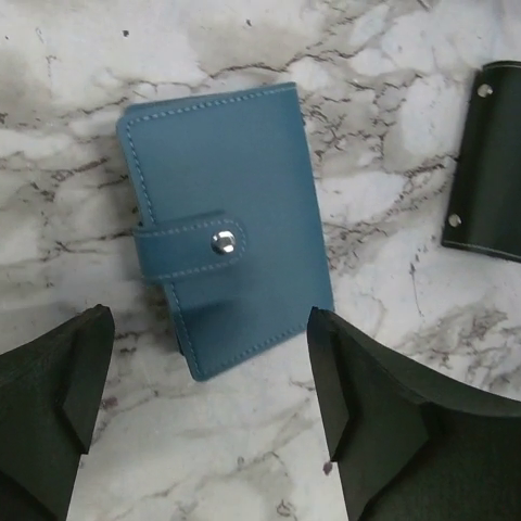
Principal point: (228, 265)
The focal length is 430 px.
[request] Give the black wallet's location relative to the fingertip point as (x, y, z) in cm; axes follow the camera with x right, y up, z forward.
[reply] [16.7, 7.0, 8.8]
